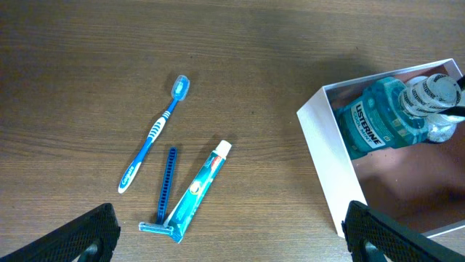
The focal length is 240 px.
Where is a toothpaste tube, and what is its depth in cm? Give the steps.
Location: (178, 220)
Edges: (170, 235), (222, 140)
Apparent size = sqrt((222 - 170)**2 + (235 - 140)**2) = 108 px
Real size ~ 14.0 cm
Depth = focal length * real size / apparent size = 240 * 14.0 / 108 = 31.1 cm
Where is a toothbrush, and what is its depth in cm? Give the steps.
Location: (179, 89)
Edges: (122, 193), (187, 77)
Apparent size = sqrt((187 - 122)**2 + (193 - 77)**2) = 133 px
Real size ~ 18.5 cm
Depth = focal length * real size / apparent size = 240 * 18.5 / 133 = 33.4 cm
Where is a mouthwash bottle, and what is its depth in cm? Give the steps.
Location: (381, 123)
Edges: (391, 77), (408, 144)
Apparent size = sqrt((408 - 391)**2 + (144 - 77)**2) = 69 px
Real size ~ 7.1 cm
Depth = focal length * real size / apparent size = 240 * 7.1 / 69 = 24.7 cm
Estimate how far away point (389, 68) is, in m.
0.410
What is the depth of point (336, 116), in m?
0.321
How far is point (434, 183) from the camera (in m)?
0.357
